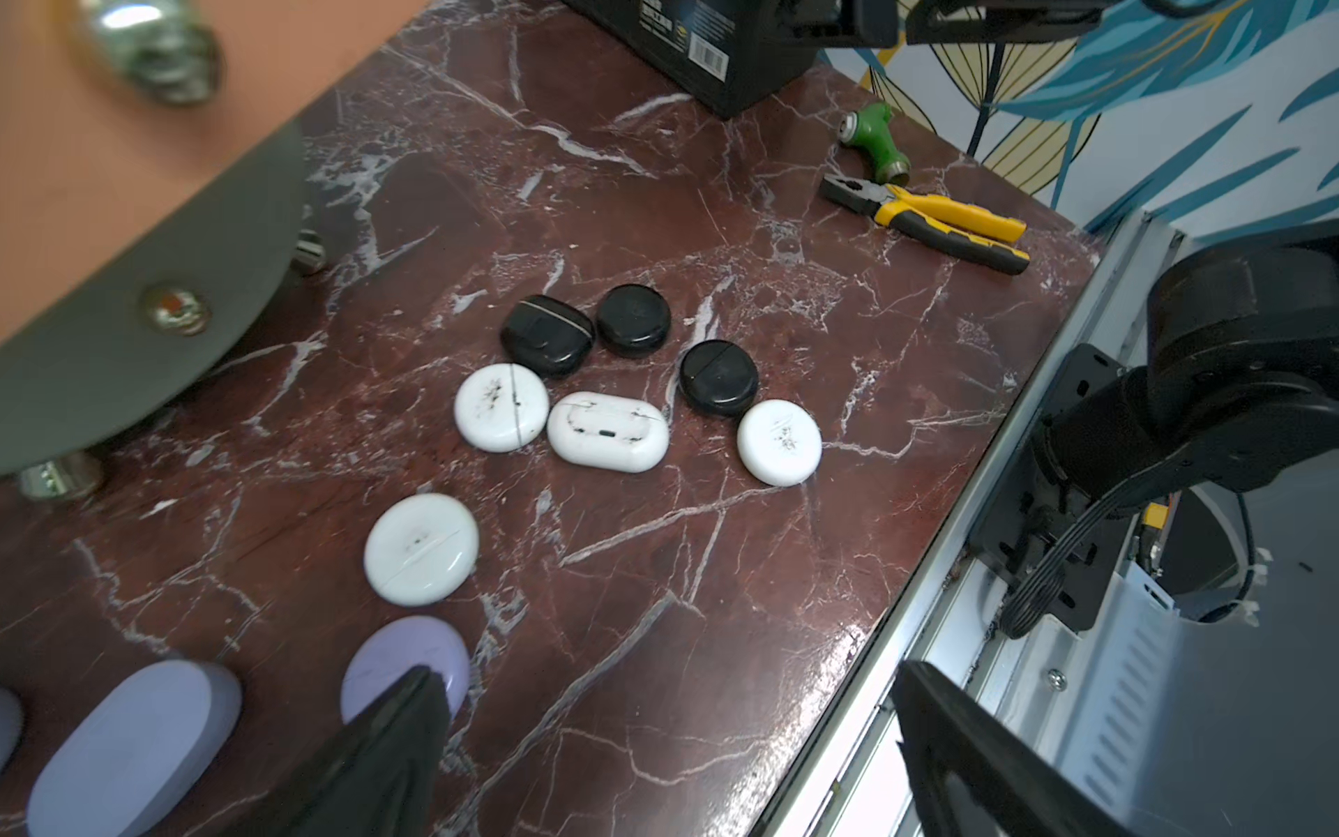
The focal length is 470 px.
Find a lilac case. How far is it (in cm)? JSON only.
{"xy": [141, 748], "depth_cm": 17.3}
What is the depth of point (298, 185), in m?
0.257
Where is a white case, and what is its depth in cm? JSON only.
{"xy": [607, 431], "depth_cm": 25.6}
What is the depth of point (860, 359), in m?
0.330
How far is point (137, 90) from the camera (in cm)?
9.3
